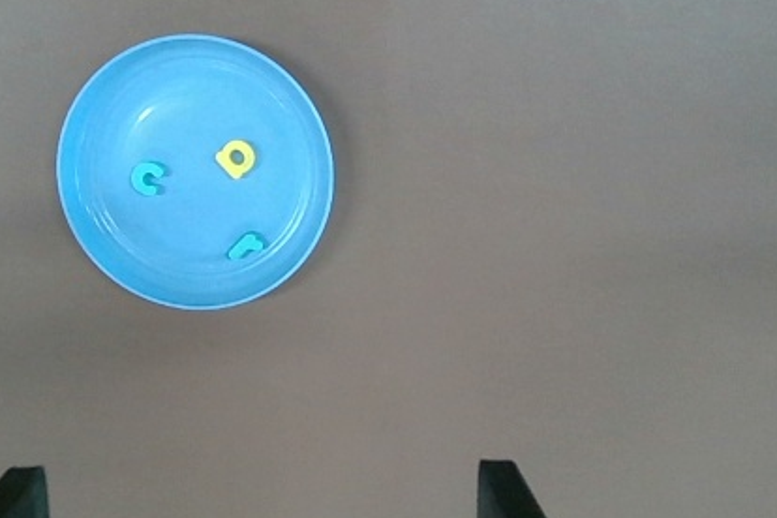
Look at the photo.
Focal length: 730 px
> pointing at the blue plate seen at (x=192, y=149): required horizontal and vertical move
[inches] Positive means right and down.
(-3.1, -2.8)
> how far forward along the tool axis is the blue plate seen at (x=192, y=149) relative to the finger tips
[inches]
14.8
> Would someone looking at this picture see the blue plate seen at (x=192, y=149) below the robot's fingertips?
no
